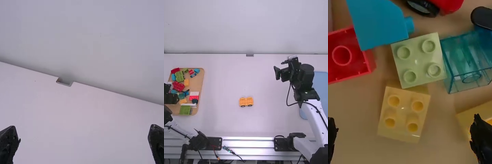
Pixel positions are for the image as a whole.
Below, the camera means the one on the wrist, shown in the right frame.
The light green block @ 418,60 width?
3.2 cm
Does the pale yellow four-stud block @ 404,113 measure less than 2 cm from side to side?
no
